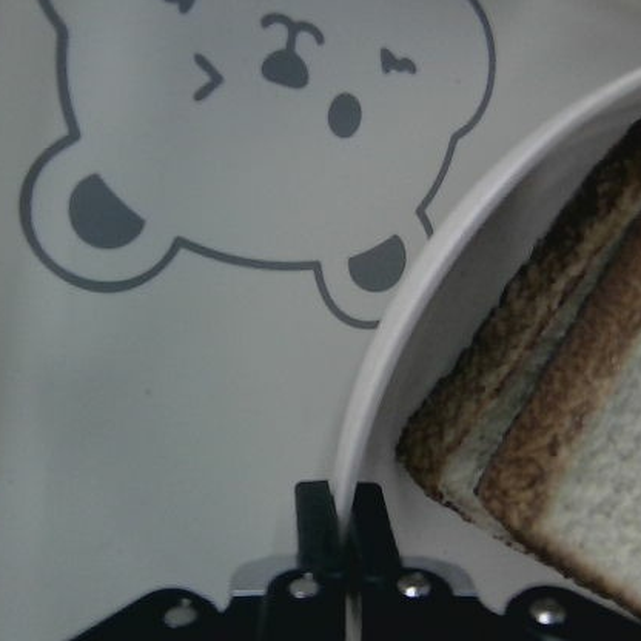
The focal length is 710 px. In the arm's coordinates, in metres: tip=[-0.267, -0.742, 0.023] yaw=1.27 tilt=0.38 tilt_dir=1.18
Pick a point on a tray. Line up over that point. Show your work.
Tray: at (216, 113)
Spot straight below the gripper: (288, 480)
Error right in the image: about -0.016 m
Error up in the image: about 0.093 m
Image right, in the arm's axes = (cos(yaw), sin(yaw)) = (cos(1.27), sin(1.27)) = (0.296, 0.955)
Image up, in the arm's axes = (-sin(yaw), cos(yaw)) = (-0.955, 0.296)
Move = error right * image right + error up * image up = -0.016 * (0.296, 0.955) + 0.093 * (-0.955, 0.296) = (-0.094, 0.012) m
New position = tip + move = (-0.267, -0.742) + (-0.094, 0.012) = (-0.361, -0.730) m
Distance to move = sqrt((-0.094)^2 + 0.012^2) = 0.095 m
Lined up before moving (within 0.02 m)? 0.095 >= 0.02, so no
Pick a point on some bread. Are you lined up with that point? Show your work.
Bread: at (449, 441)
Spot straight below the gripper: (288, 480)
Error right in the image: about 0.035 m
Error up in the image: about 0.013 m
Image right, in the arm's axes = (cos(yaw), sin(yaw)) = (cos(1.27), sin(1.27)) = (0.296, 0.955)
Image up, in the arm's axes = (-sin(yaw), cos(yaw)) = (-0.955, 0.296)
Move = error right * image right + error up * image up = 0.035 * (0.296, 0.955) + 0.013 * (-0.955, 0.296) = (-0.002, 0.037) m
New position = tip + move = (-0.267, -0.742) + (-0.002, 0.037) = (-0.269, -0.705) m
Distance to move = sqrt((-0.002)^2 + 0.037^2) = 0.037 m
Lined up (within 0.02 m)? 0.037 >= 0.02, so no
